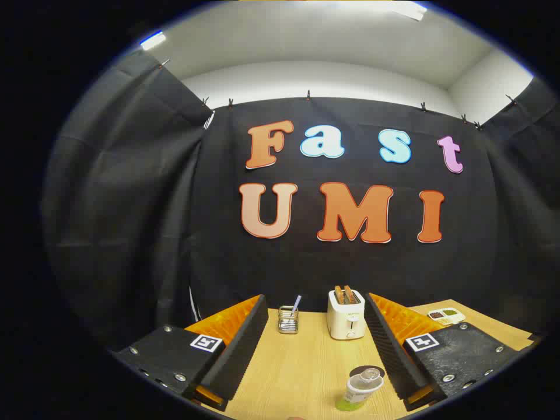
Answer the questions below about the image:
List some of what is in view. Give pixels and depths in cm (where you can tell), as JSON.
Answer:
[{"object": "dark round coaster", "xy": [356, 371]}, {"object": "pale wooden desk", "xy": [301, 373]}, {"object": "white toaster", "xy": [346, 315], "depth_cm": 47.1}]

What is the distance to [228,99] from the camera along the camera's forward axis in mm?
1242

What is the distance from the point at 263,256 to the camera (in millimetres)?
899

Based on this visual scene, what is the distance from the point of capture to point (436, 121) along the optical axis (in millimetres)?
789

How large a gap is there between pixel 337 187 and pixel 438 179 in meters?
0.57

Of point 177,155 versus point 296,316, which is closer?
point 296,316

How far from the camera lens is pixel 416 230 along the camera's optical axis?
734 millimetres

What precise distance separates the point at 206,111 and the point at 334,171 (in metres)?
1.02

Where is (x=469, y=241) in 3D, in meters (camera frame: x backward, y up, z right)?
(-0.635, -0.190, 1.001)

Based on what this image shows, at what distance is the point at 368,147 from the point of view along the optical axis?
86.0cm

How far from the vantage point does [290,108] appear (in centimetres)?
101.7

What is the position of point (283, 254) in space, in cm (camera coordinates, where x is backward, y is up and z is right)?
(-87.4, -23.5, 1.3)

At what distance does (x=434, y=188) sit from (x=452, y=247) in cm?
37.5

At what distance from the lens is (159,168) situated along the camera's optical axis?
33.55 inches

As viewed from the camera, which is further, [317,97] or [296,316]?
[317,97]

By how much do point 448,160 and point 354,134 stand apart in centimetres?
59.4

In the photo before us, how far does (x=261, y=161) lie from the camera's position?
989mm
